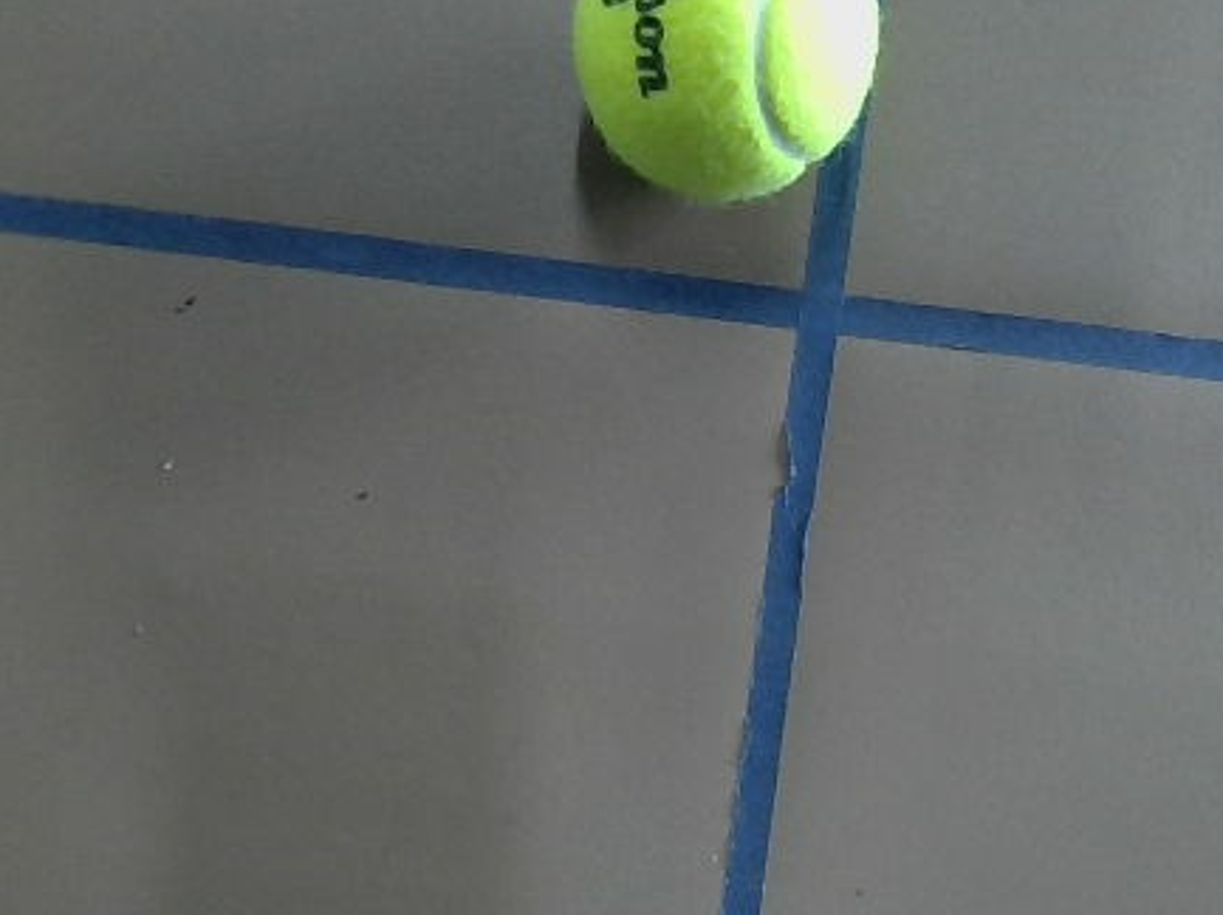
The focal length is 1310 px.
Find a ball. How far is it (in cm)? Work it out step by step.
Pixel: (727, 9)
Endpoints: (574, 50), (877, 50)
Size in the image = 877 - 574 = 303 px
Physical size ≈ 6.4 cm
Depth = focal length · physical size / size in the image = 1310 · 6.4 / 303 = 27.7 cm
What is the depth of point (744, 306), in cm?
32.8
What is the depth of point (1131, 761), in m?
0.336
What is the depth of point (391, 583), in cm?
33.4
